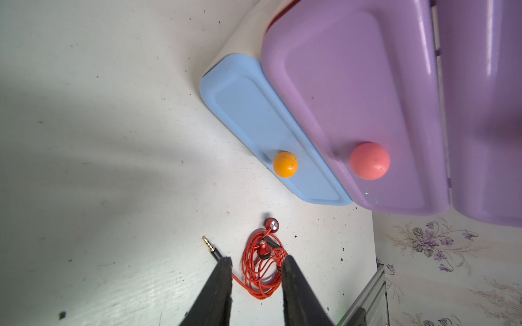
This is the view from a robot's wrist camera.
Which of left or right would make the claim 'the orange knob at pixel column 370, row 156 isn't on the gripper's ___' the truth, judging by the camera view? left
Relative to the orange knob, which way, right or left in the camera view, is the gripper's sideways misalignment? left
